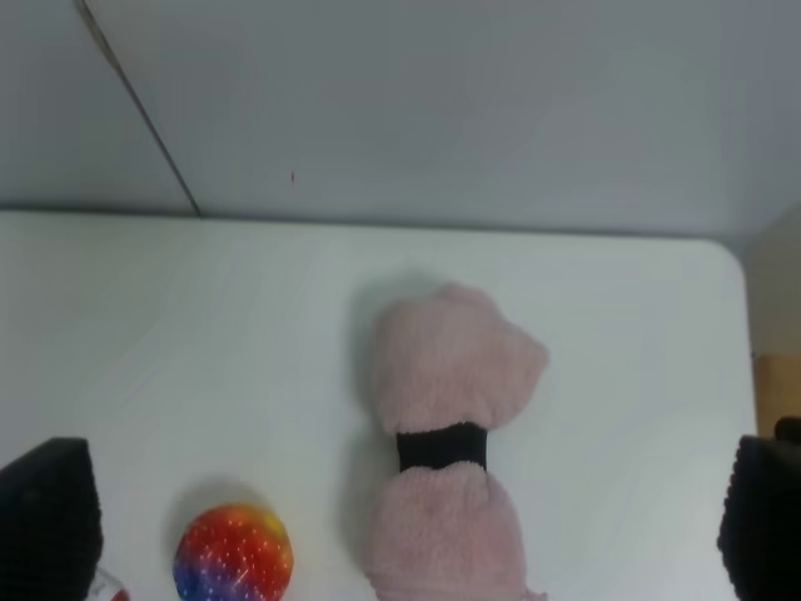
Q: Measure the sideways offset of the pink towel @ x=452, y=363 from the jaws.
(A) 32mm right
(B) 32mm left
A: (A)
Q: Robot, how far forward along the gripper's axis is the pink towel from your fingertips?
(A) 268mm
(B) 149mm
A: (A)
